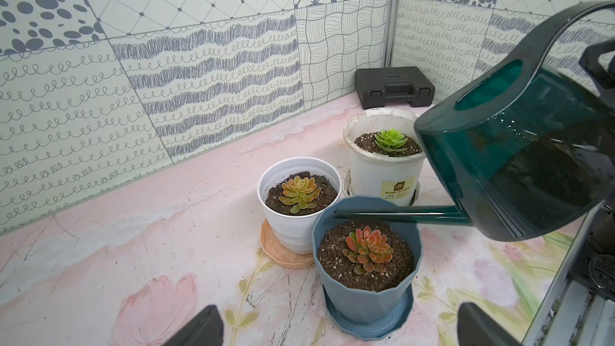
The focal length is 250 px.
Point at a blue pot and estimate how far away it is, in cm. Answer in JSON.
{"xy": [365, 306], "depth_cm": 28.2}
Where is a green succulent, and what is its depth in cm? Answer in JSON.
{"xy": [389, 140], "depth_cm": 46.0}
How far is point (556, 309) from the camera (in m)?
0.366
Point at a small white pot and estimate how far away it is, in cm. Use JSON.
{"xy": [291, 228], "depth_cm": 35.5}
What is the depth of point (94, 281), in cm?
40.3
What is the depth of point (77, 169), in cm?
52.3
